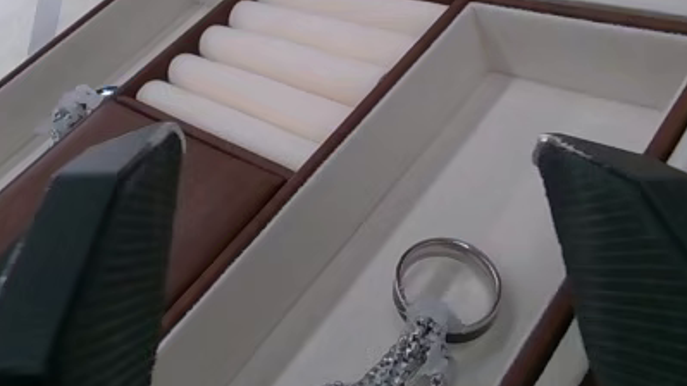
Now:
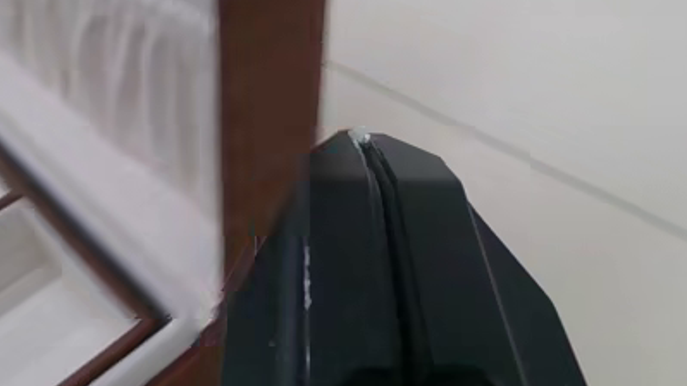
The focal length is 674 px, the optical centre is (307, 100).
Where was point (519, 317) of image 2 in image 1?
on the gripper
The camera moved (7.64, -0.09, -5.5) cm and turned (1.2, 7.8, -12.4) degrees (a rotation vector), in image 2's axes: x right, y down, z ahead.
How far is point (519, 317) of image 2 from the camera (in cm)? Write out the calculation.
Same point in image 1: it moves with the camera, so can't triangulate
Estimated depth: about 6.4 cm
